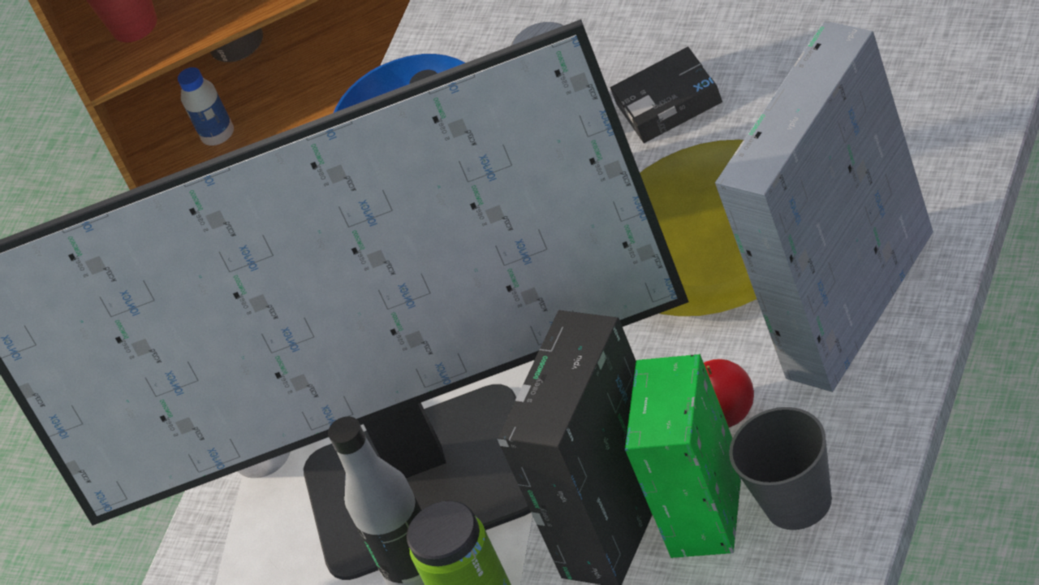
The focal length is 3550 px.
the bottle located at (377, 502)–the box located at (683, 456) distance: 28 cm.
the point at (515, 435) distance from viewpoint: 312 cm.
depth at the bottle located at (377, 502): 319 cm.
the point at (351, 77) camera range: 454 cm.
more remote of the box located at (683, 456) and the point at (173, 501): The point at (173, 501).
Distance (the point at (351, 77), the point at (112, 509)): 132 cm.
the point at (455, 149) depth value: 311 cm.
